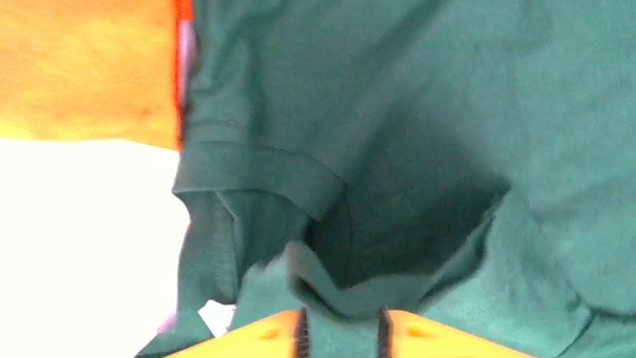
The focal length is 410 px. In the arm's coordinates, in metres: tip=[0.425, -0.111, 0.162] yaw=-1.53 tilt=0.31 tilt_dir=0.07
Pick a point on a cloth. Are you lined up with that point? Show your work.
Cloth: at (427, 116)
Where the gripper would land: (345, 205)
Error right in the picture ≈ 0.045 m
Error up in the picture ≈ 0.049 m
Picture right, in the arm's axes = (cos(yaw), sin(yaw)) = (cos(-1.53), sin(-1.53)) = (0.041, -0.999)
Picture up, in the arm's axes = (-sin(yaw), cos(yaw)) = (0.999, 0.041)
Move = error right * picture right + error up * picture up = 0.045 * (0.041, -0.999) + 0.049 * (0.999, 0.041) = (0.051, -0.043) m
Goal = tip + move = (0.425, -0.111) + (0.051, -0.043) = (0.476, -0.154) m
Distance to move = sqrt(0.051^2 + (-0.043)^2) = 0.067 m
Lined up (within 0.02 m)? 0.067 >= 0.02, so no
